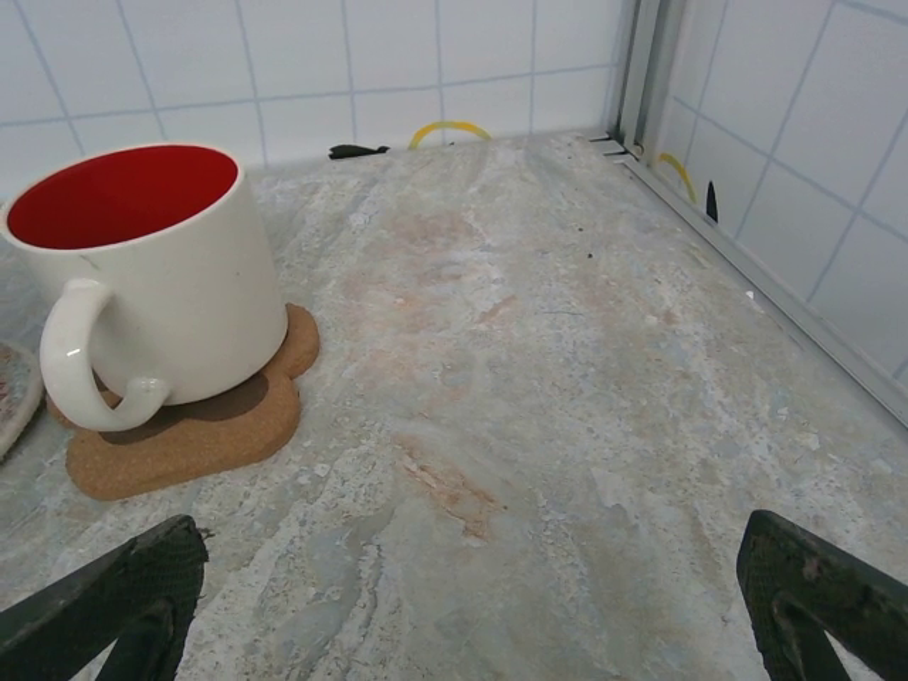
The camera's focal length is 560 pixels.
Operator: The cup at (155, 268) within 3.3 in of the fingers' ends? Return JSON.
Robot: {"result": false}
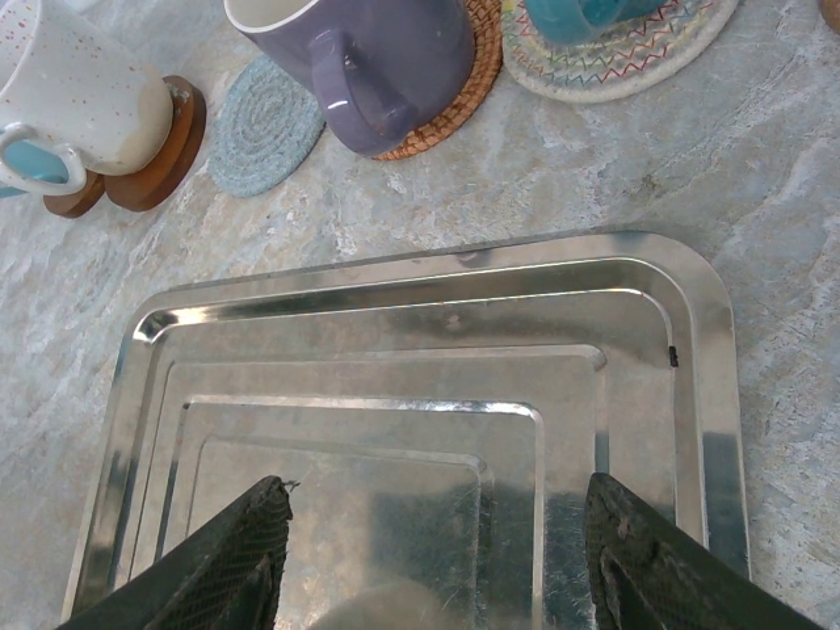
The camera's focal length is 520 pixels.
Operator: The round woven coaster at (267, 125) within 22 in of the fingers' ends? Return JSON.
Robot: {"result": true}
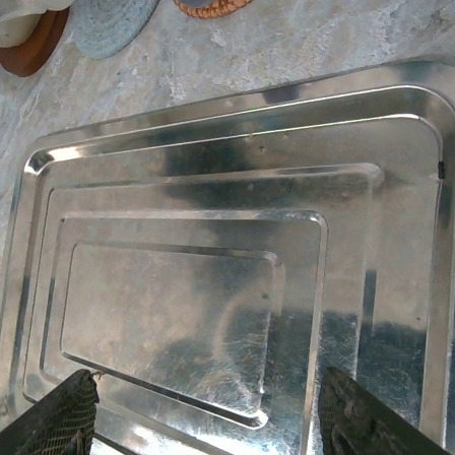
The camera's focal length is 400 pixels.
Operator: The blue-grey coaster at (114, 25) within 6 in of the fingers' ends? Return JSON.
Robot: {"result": false}
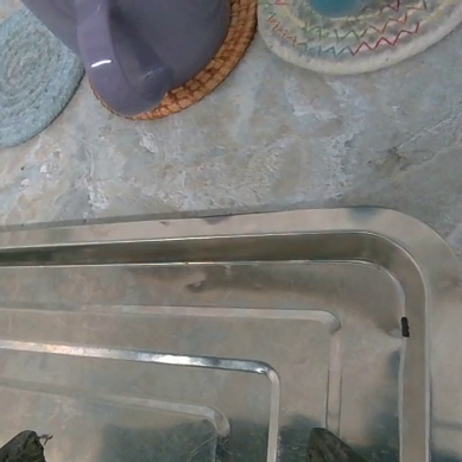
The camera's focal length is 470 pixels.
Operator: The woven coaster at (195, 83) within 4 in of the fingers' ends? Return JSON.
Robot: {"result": false}
